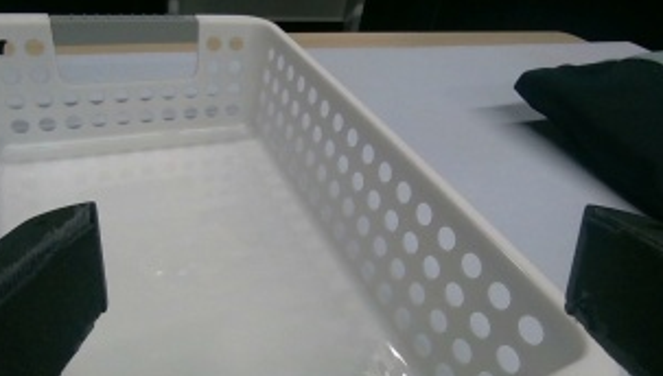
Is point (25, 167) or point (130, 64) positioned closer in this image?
point (25, 167)

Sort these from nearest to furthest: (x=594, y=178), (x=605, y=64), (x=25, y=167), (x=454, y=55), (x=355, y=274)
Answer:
1. (x=355, y=274)
2. (x=25, y=167)
3. (x=594, y=178)
4. (x=605, y=64)
5. (x=454, y=55)

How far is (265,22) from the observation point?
0.958 ft

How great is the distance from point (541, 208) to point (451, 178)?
0.197 ft

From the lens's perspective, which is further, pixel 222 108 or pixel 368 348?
pixel 222 108

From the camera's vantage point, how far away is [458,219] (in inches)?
6.83

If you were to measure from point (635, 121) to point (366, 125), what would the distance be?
24.6 centimetres

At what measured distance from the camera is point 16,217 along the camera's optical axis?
0.222 metres

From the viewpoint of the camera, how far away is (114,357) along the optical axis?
178 millimetres

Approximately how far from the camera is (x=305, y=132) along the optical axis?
262 mm

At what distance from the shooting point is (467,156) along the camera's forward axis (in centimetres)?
36.4

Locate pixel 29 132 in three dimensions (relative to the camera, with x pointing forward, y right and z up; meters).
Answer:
(0.257, -0.173, 0.032)

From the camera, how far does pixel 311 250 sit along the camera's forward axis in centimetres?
24.6

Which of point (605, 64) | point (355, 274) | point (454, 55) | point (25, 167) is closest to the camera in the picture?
point (355, 274)

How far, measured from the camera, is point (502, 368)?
163mm

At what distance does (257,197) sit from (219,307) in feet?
0.262

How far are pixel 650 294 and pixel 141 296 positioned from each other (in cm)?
18.6

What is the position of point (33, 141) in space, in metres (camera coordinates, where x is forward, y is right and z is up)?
(0.260, -0.173, 0.027)

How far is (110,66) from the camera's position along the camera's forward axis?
37.0 cm

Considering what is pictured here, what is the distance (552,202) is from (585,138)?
2.78 inches

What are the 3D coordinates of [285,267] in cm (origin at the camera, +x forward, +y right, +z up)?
(23.3, -2.3, -3.9)

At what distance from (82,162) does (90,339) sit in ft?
0.401

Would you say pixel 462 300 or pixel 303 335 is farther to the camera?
pixel 303 335
